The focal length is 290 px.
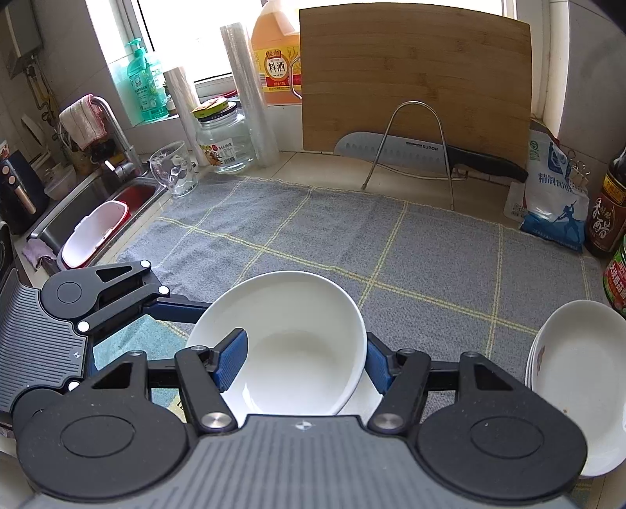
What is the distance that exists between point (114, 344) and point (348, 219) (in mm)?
374

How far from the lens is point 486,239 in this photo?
33.8 centimetres

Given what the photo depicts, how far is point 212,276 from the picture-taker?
0.384 meters

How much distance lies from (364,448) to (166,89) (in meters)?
0.902

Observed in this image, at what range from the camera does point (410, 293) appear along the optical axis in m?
0.311

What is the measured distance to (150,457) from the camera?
1.62 inches

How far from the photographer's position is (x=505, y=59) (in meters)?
0.248

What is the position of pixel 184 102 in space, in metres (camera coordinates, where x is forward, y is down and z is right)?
(0.517, -0.355, -0.254)

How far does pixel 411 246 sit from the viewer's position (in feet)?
1.170

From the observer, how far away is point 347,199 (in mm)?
438

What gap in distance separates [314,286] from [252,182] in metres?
0.418

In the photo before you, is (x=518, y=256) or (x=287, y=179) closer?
(x=518, y=256)

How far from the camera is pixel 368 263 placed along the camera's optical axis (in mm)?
351

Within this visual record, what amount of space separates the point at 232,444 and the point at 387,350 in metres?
0.076

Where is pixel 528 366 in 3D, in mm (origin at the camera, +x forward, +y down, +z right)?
(194, 89, 205)

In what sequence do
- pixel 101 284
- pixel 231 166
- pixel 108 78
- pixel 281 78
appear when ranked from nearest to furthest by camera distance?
pixel 101 284, pixel 281 78, pixel 231 166, pixel 108 78

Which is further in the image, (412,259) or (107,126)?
(107,126)

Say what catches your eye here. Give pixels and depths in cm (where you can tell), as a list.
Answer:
- grey checked cloth [391,250]: 35.8 cm
- white bowl [297,313]: 16.5 cm
- glass [174,168]
- bamboo cutting board [414,78]: 33.0 cm
